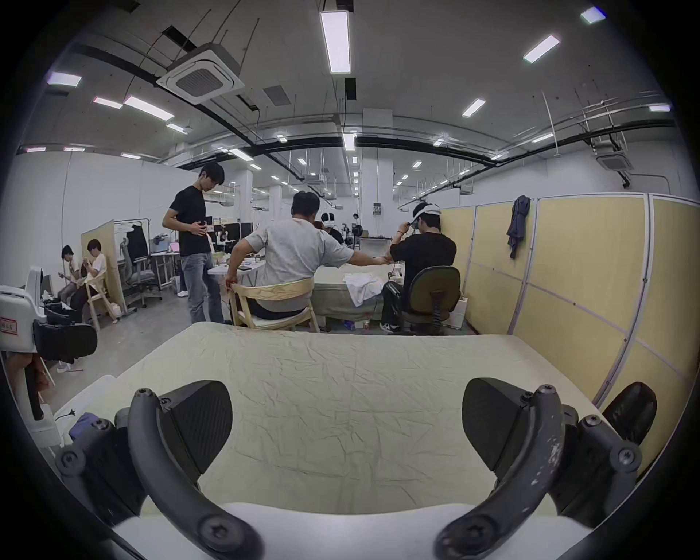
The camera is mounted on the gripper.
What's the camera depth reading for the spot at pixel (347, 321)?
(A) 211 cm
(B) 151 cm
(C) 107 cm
(A)
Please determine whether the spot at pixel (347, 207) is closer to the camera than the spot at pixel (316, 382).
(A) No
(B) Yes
(A)
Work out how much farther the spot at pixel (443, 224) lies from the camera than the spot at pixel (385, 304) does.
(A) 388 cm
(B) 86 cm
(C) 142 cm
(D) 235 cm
(B)
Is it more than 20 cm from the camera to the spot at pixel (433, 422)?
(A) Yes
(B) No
(A)
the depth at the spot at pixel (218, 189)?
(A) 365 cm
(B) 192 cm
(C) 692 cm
(C)
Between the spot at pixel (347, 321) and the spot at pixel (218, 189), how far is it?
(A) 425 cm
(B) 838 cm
(B)
